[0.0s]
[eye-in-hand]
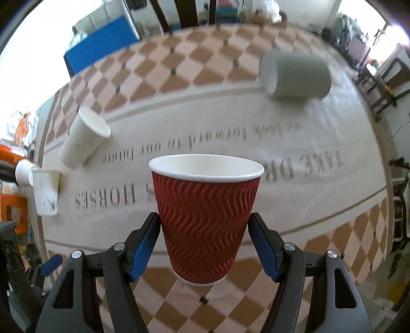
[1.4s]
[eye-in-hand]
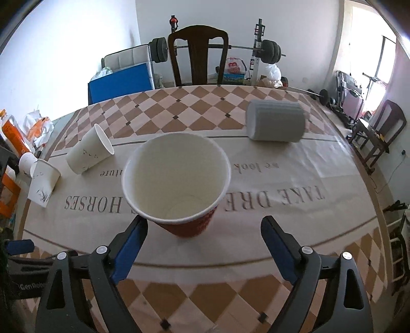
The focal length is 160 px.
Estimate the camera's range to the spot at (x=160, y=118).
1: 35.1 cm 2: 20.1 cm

1: 35.1 cm

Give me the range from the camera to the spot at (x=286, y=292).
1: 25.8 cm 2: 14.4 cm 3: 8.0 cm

2: 14.4 cm

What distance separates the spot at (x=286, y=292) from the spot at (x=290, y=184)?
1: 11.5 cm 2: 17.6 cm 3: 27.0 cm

2: 17.6 cm

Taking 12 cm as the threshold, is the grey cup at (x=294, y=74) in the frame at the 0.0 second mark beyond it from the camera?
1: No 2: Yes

2: Yes

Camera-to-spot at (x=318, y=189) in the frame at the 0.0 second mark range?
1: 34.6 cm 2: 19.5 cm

2: 19.5 cm

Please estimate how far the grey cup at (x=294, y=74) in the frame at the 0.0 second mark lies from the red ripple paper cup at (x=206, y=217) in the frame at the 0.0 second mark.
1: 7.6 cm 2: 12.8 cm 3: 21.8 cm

3: 21.8 cm

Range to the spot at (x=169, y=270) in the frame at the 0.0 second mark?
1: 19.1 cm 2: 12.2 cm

1: 19.1 cm

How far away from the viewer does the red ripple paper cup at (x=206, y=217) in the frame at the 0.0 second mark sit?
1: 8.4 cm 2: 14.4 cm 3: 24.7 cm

1: 8.4 cm

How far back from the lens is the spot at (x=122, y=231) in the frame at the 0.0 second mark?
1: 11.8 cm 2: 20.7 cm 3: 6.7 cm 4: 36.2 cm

2: 20.7 cm

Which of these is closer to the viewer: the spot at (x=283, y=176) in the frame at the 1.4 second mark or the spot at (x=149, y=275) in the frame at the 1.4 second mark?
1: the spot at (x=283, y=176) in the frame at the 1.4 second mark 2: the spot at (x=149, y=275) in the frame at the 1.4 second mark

2: the spot at (x=149, y=275) in the frame at the 1.4 second mark

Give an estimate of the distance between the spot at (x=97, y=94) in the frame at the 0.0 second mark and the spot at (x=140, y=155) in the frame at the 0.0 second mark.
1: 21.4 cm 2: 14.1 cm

1: 21.4 cm

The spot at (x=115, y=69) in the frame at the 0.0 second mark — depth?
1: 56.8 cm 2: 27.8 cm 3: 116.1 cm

2: 27.8 cm

